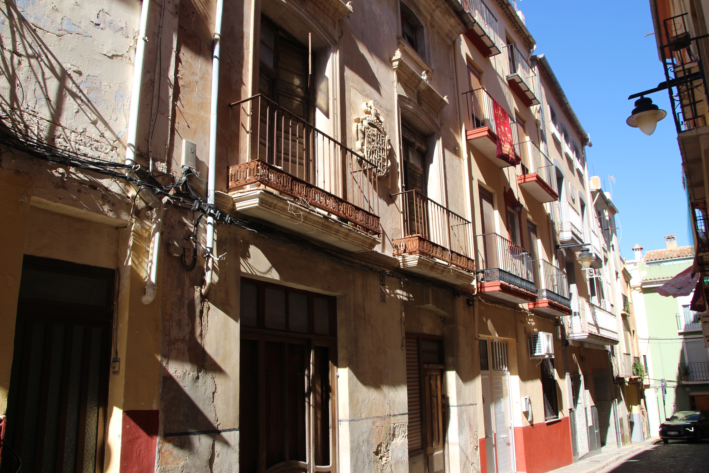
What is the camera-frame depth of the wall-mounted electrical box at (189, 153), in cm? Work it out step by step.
Opposite edges: (189, 140), (188, 166)
Actual size parallel to the image plane ≈ 24.4 cm
Size in pixels = √((189 - 188)² + (166 - 140)²) = 26 px
Focal length ≈ 540 px
Distance from the camera = focal length × actual size / size in pixels = 540 × 24.4 / 26 = 506.8 cm
